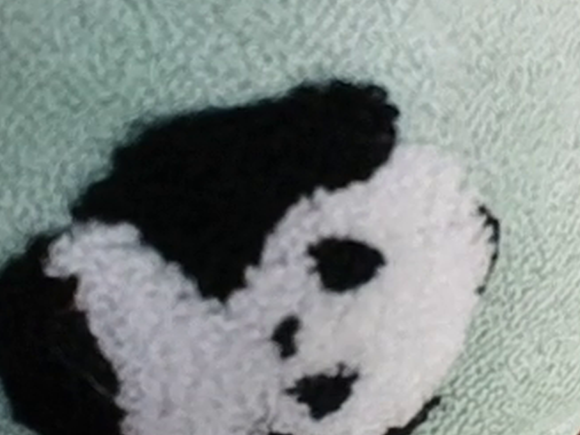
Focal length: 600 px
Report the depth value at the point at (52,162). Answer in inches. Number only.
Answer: 2.5
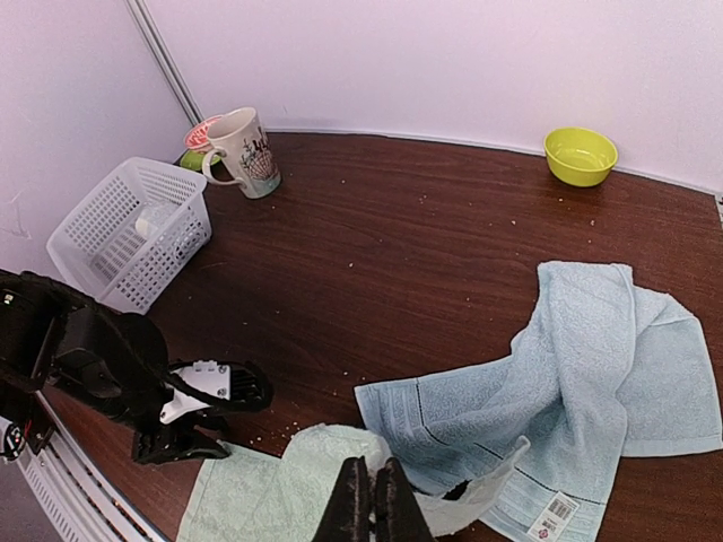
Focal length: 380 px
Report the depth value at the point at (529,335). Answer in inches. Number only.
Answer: 14.3
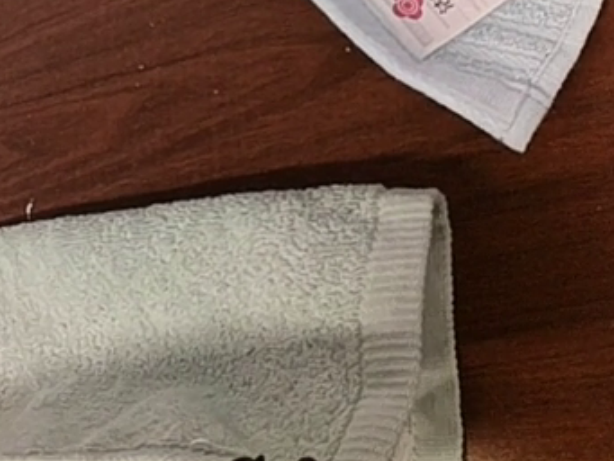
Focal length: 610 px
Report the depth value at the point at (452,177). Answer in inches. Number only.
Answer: 6.6
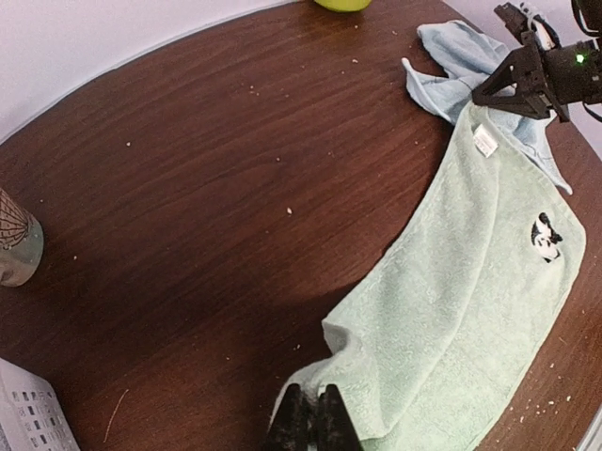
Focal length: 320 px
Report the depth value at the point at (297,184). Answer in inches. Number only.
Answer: 11.0
